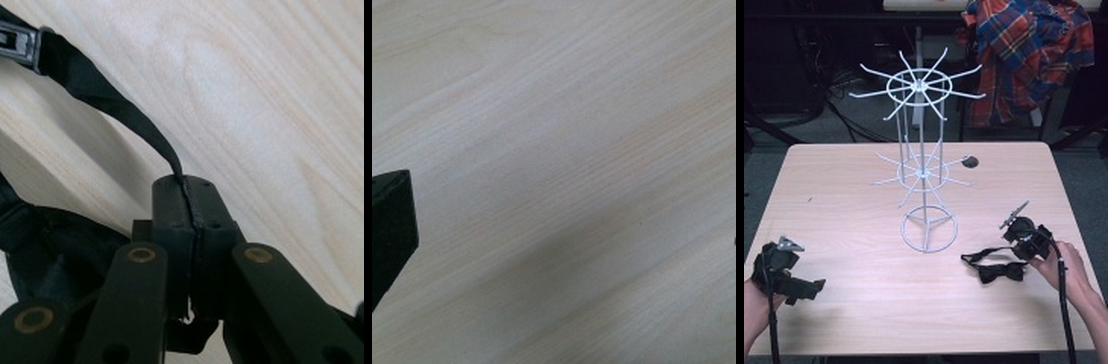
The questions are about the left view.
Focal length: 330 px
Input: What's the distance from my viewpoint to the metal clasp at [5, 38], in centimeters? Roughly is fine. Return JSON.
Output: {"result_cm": 9}
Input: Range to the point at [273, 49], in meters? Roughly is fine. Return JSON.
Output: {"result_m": 0.15}
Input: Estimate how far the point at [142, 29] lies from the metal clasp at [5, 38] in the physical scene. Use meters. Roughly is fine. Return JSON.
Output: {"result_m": 0.06}
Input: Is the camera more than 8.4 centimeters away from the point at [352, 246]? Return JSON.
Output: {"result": true}
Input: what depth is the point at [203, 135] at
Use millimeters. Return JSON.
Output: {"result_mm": 136}
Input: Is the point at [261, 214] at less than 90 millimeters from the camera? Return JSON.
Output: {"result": false}
